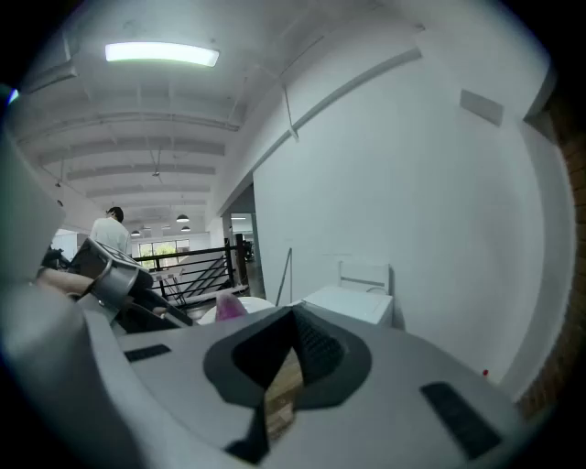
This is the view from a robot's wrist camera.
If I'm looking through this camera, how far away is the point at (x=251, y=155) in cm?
about 182 centimetres
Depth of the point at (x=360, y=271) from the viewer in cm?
about 80 centimetres
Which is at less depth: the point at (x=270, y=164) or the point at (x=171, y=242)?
the point at (x=270, y=164)
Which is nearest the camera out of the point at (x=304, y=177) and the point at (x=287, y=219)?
the point at (x=304, y=177)
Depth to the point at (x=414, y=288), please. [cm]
about 57 centimetres
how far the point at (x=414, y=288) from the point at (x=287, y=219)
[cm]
about 116 centimetres
